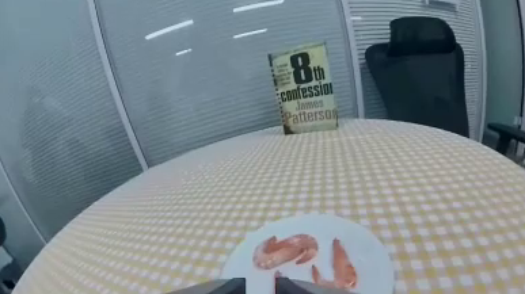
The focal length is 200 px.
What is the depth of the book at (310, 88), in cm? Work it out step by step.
Real span ≈ 15.9 cm
Opposite edges: (277, 94), (331, 85)
Span in the image = √((331 − 277)² + (94 − 85)²) = 55 px
Distance = focal length × real span ÷ span in the image = 200 × 15.9 ÷ 55 = 57.8 cm
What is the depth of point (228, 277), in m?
0.186
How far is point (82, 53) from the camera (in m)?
0.682
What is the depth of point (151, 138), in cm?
88.7
